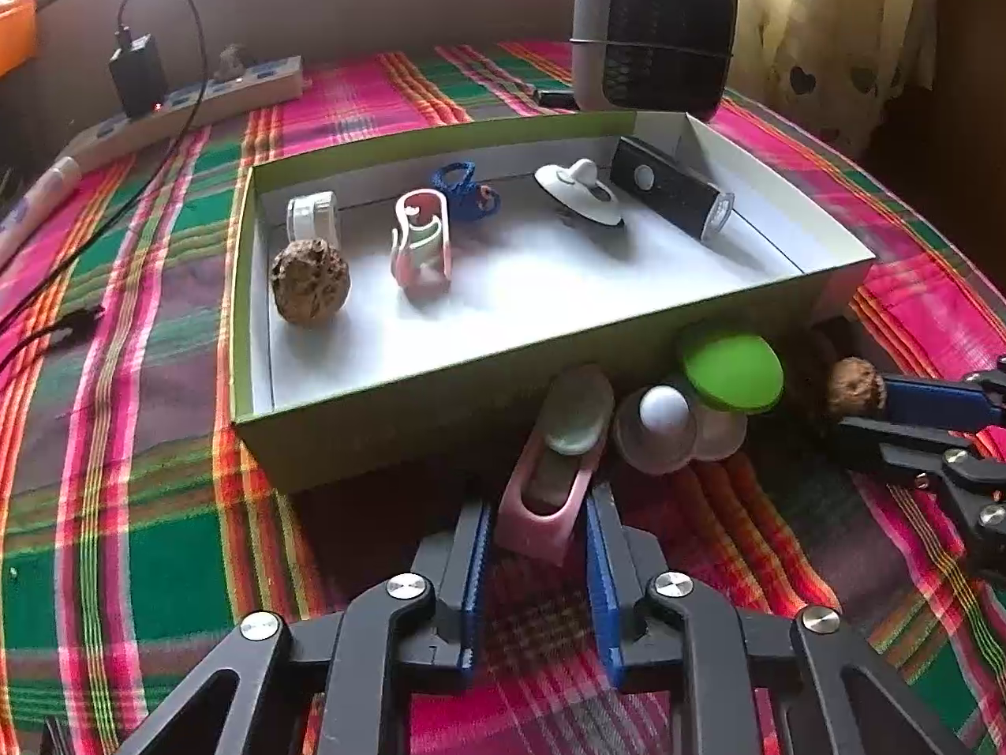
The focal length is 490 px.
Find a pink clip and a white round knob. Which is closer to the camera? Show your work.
Pink clip: pixel (420, 235), depth ≈ 18.4 cm
White round knob: pixel (661, 410), depth ≈ 12.0 cm
Comparison: 12.0 < 18.4
Answer: white round knob
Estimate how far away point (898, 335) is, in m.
0.20
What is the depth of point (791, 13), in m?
0.54
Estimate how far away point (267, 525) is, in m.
0.12
